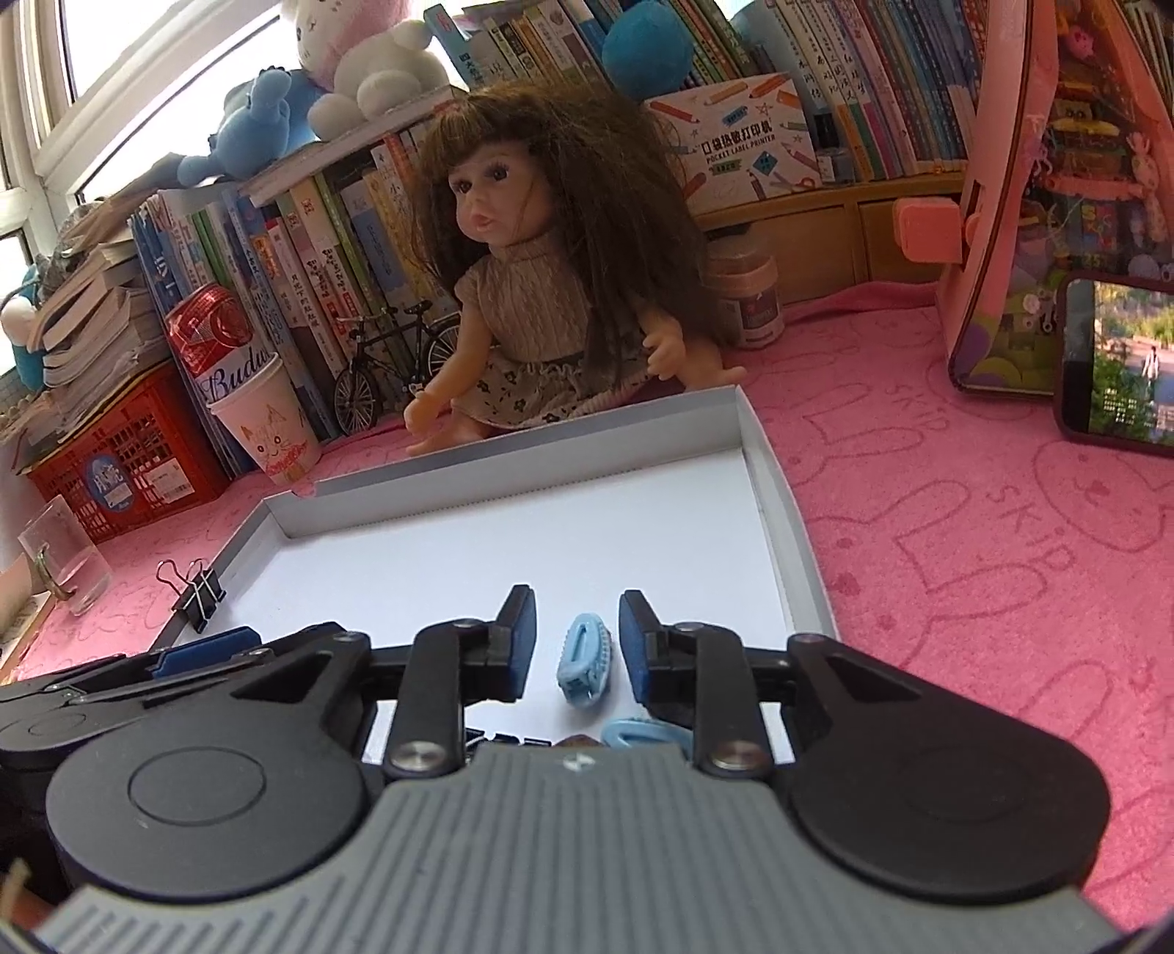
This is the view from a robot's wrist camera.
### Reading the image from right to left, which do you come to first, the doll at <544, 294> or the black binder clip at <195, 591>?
the doll

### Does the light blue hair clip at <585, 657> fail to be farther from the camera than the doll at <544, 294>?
yes

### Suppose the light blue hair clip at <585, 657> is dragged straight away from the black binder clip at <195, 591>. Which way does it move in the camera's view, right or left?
right

